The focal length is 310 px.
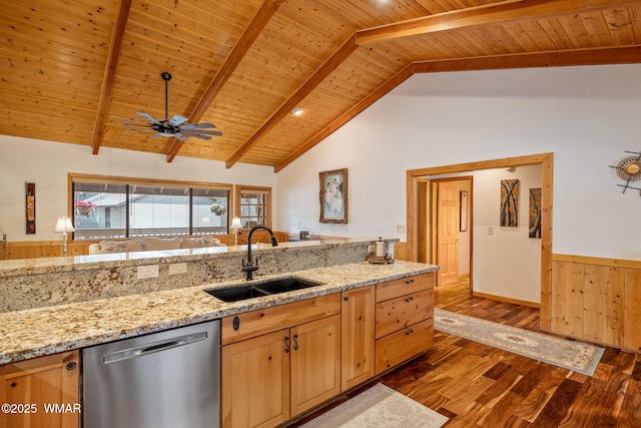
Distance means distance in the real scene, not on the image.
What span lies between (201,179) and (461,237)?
5.90 m

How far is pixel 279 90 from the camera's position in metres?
5.15

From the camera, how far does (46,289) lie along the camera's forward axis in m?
1.71

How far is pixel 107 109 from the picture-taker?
466 cm

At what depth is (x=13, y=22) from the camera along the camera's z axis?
10.8ft

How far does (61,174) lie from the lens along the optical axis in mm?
5645

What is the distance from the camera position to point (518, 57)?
396cm

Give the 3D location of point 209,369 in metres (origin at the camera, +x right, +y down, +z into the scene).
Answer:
(-0.59, 0.82, 1.65)

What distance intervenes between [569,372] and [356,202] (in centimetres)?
395

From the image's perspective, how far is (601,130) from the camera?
11.2ft

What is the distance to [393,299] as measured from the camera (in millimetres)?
2680

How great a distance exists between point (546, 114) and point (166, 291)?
4470 millimetres

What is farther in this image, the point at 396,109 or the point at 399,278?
the point at 396,109

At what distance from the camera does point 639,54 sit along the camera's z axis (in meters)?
3.22

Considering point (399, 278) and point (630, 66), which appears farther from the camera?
point (630, 66)

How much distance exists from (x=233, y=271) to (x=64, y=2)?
333cm

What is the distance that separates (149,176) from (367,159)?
14.8 feet

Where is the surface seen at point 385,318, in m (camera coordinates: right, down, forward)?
(0.54, 0.88, 2.62)

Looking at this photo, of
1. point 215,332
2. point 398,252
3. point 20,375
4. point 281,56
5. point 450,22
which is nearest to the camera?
point 20,375

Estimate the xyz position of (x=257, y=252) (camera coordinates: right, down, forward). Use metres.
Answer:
(-0.49, 0.30, 2.44)

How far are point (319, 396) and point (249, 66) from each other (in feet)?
13.8

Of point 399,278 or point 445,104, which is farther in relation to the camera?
point 445,104

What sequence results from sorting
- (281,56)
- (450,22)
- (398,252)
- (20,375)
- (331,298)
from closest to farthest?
(20,375) < (331,298) < (450,22) < (281,56) < (398,252)
